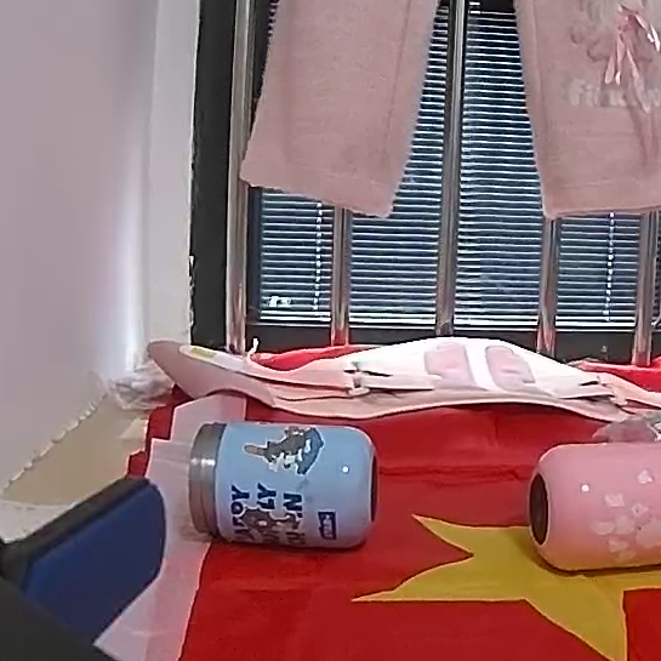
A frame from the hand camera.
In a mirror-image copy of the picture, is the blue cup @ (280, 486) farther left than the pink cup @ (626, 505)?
no
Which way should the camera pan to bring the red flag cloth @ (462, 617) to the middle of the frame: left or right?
right
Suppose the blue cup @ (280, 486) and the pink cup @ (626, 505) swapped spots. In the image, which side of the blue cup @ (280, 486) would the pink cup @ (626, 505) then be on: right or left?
left
